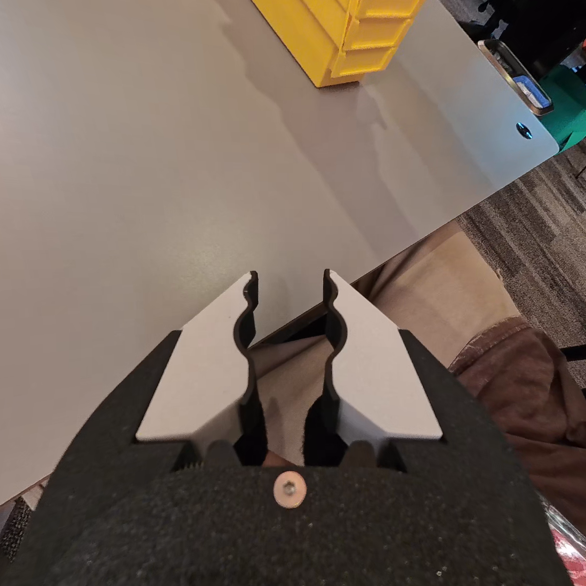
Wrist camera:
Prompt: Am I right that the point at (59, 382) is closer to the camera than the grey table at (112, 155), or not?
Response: Yes

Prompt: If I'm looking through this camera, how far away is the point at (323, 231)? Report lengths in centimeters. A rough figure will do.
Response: Around 26 cm.

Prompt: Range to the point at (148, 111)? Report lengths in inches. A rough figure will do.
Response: The point at (148, 111) sits about 10 in away.

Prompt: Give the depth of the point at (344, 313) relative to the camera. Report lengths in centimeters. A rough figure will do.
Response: I'd say 10 cm.

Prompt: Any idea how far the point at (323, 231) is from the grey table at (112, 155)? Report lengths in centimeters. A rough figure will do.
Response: Best guess: 19 cm.

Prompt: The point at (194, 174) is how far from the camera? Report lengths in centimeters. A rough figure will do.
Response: 24 cm.

